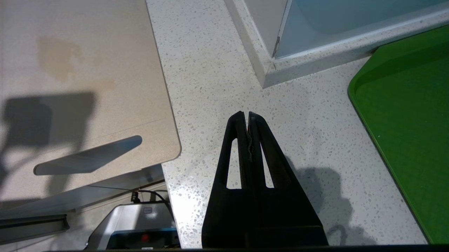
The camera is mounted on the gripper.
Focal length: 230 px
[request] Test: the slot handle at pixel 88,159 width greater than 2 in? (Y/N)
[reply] N.
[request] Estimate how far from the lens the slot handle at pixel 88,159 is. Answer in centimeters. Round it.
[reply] Roughly 32 cm.
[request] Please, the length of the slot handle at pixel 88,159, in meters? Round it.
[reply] Around 0.14 m, longest side.
